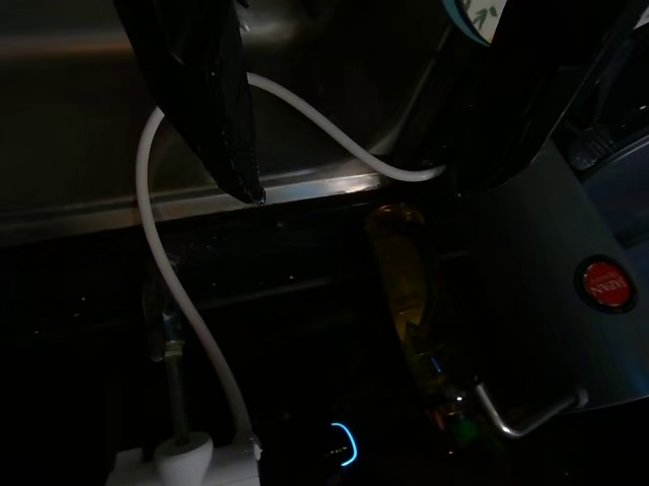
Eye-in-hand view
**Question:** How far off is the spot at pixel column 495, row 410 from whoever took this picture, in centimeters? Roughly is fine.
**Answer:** 24

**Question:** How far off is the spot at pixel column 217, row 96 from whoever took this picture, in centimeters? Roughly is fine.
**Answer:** 7

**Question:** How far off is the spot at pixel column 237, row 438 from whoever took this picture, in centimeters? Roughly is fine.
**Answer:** 27

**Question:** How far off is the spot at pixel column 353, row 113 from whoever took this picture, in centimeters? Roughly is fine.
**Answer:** 40

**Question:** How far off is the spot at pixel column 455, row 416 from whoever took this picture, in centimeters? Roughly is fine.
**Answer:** 40

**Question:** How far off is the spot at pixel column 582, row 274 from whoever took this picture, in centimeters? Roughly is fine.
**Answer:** 31

